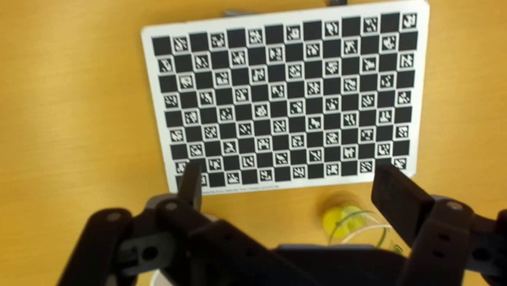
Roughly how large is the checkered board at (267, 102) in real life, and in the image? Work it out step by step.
True span ≈ 29.9 cm
Opposite edges: (155, 113), (422, 87)
Apparent span = √((422 − 155)² + (113 − 87)²) = 268 px
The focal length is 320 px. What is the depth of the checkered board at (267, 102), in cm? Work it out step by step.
Distance = focal length × true span / apparent span = 320 × 29.9 / 268 = 35.7 cm
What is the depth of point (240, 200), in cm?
40.8
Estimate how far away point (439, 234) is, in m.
0.09
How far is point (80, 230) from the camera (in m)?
0.42
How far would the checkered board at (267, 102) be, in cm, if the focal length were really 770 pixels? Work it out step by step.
Distance = focal length × true span / apparent span = 770 × 29.9 / 268 = 85.9 cm
